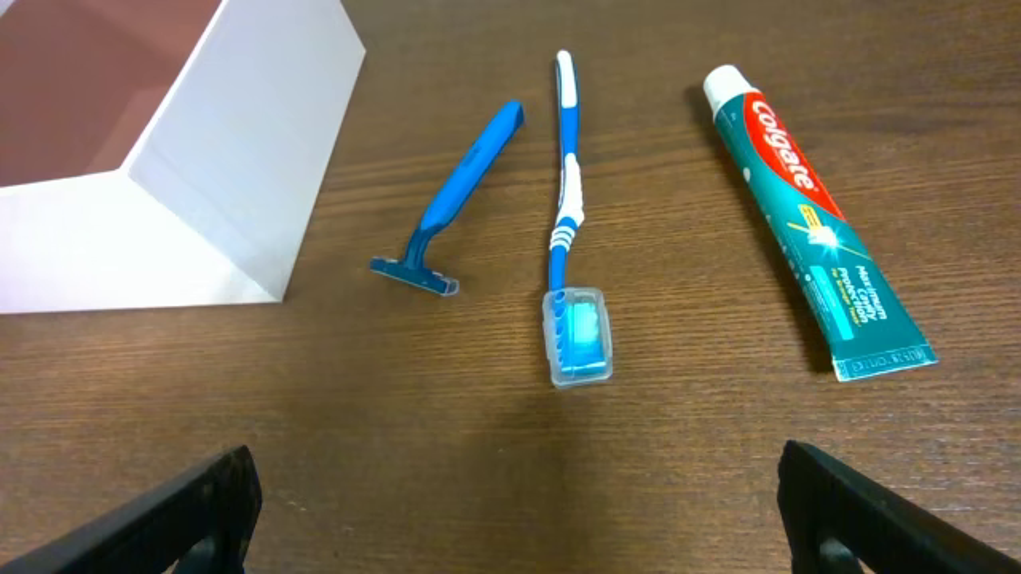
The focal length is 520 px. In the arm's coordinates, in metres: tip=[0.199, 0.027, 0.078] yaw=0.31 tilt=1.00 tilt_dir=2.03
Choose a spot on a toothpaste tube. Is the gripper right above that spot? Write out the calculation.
Toothpaste tube: at (878, 342)
Where the gripper would land: (568, 531)
Offset right in the picture ~ 0.106 m
Offset up in the picture ~ 0.053 m
Picture right, in the arm's axes = (cos(yaw), sin(yaw)) = (cos(0.31), sin(0.31)) = (0.952, 0.305)
Picture up, in the arm's axes = (-sin(yaw), cos(yaw)) = (-0.305, 0.952)
Move = offset right * picture right + offset up * picture up = 0.106 * (0.952, 0.305) + 0.053 * (-0.305, 0.952) = (0.085, 0.083) m
Goal = tip + move = (0.199, 0.027) + (0.085, 0.083) = (0.284, 0.110) m
Length of the move = sqrt(0.085**2 + 0.083**2) = 0.119 m
Lined up (within 0.02 m)? 0.119 >= 0.02, so no
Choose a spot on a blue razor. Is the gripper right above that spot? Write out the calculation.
Blue razor: at (406, 270)
Where the gripper would land: (568, 531)
Offset right in the picture ~ -0.065 m
Offset up in the picture ~ 0.106 m
Picture right, in the arm's axes = (cos(yaw), sin(yaw)) = (cos(0.31), sin(0.31)) = (0.952, 0.305)
Picture up, in the arm's axes = (-sin(yaw), cos(yaw)) = (-0.305, 0.952)
Move = offset right * picture right + offset up * picture up = -0.065 * (0.952, 0.305) + 0.106 * (-0.305, 0.952) = (-0.094, 0.081) m
Goal = tip + move = (0.199, 0.027) + (-0.094, 0.081) = (0.105, 0.108) m
Length of the move = sqrt((-0.094)**2 + 0.081**2) = 0.124 m
Lined up (within 0.02 m)? 0.124 >= 0.02, so no
